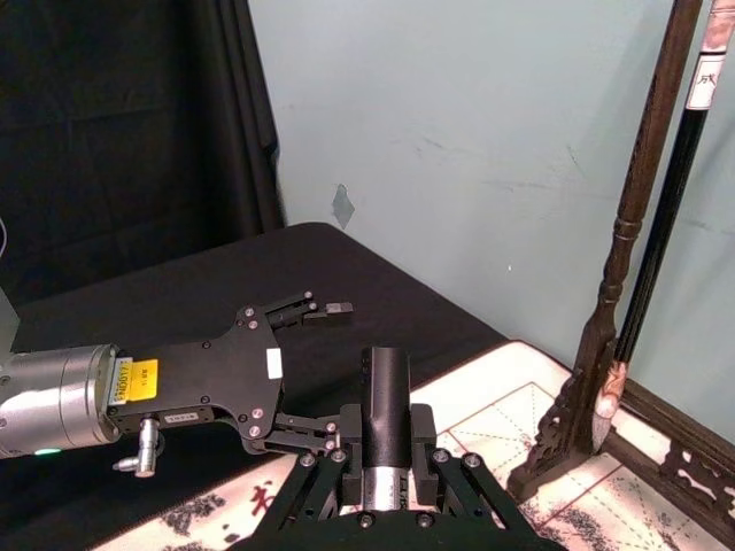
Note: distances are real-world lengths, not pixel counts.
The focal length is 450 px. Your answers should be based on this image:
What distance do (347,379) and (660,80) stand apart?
33.9 centimetres

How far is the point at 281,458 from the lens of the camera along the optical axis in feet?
1.197

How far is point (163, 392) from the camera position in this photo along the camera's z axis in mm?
251

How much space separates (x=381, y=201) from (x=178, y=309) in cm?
30.0

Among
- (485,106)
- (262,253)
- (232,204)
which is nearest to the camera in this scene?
(485,106)

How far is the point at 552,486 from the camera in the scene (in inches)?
12.93

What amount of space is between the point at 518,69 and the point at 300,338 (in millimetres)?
339

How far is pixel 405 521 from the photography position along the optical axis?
109 millimetres

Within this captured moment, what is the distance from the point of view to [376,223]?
644 mm

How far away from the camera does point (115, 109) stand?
72.2cm

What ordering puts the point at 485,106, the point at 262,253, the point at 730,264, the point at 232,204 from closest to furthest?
the point at 730,264, the point at 485,106, the point at 262,253, the point at 232,204

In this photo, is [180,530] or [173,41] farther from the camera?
[173,41]

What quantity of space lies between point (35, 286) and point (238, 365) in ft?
2.179

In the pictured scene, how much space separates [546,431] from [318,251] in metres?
0.444

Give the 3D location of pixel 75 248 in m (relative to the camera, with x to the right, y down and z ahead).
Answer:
(-0.486, -0.046, 0.753)

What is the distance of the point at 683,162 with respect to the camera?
0.189 m

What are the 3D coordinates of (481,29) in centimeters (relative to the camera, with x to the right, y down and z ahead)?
(10.3, -21.7, 39.5)

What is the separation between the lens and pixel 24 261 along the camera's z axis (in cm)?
71.4

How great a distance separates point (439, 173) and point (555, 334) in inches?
8.24

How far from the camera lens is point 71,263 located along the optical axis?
0.757 meters

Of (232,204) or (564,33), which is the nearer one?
(564,33)

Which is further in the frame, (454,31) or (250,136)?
(250,136)

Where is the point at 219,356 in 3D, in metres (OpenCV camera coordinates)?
(-0.085, 0.048, 0.266)
